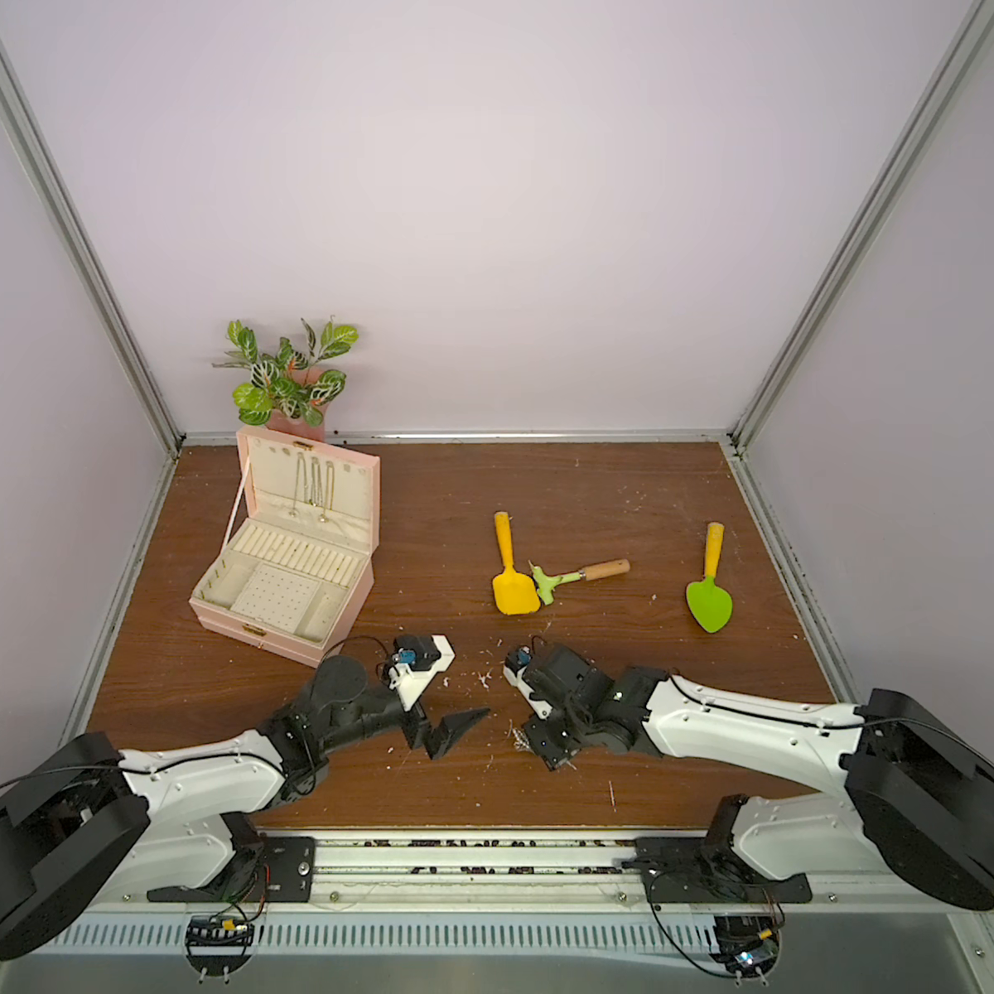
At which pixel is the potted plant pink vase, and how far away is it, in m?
(287, 392), 0.906 m
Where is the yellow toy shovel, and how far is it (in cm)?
(514, 592), 99.8 cm
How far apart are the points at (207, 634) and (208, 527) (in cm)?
22.5
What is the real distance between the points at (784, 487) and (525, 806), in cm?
81.3
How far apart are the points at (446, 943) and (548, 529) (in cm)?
63.7
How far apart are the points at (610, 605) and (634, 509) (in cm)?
21.4
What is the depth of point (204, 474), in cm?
119.3
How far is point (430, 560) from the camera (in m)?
1.052
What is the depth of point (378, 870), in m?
0.765
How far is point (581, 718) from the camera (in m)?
0.688
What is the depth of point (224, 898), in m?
0.666
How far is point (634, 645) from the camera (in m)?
0.954
